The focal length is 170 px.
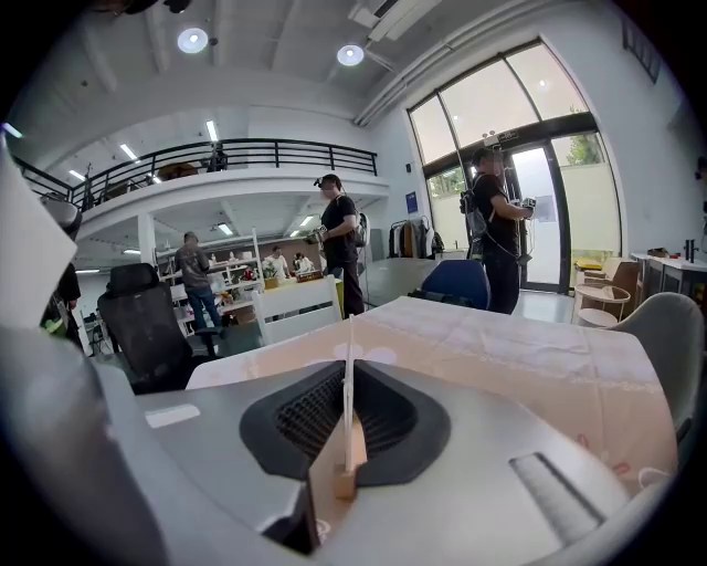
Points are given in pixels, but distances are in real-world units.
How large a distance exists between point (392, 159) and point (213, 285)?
494.1 centimetres

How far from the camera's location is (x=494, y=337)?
10.91 inches

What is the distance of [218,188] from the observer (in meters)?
2.269

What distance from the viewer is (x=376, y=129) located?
12.449 feet

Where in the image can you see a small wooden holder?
(345, 481)

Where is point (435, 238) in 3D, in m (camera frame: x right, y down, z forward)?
(1.618, -0.809, 2.982)

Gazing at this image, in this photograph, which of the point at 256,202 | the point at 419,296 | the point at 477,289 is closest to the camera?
the point at 477,289

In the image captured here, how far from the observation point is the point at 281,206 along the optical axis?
163.01 inches

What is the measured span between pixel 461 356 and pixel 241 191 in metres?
3.592

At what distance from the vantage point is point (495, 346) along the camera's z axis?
0.252m

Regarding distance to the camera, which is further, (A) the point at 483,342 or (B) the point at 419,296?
(B) the point at 419,296

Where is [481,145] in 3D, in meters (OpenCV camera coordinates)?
(2.366, -2.474, 2.091)

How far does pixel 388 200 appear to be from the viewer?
4.119 meters

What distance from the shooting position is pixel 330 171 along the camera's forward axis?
10.657 ft

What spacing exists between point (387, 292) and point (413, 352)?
2892 mm

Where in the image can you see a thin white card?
(349, 398)

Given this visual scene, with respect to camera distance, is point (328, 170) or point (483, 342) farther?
point (328, 170)

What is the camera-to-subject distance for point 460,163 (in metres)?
2.552

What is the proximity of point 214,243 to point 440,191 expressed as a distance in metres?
4.704
